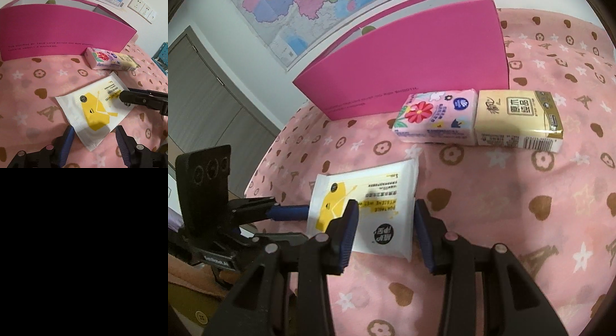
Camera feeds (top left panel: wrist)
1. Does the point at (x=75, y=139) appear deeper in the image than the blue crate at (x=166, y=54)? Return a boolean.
False
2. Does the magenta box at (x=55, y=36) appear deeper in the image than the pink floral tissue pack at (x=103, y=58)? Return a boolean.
False
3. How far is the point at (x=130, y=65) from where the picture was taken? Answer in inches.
9.7
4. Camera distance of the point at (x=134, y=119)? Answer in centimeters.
15.9
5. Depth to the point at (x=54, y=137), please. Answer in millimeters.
105
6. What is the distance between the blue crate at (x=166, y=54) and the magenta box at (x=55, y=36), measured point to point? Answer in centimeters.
95.3
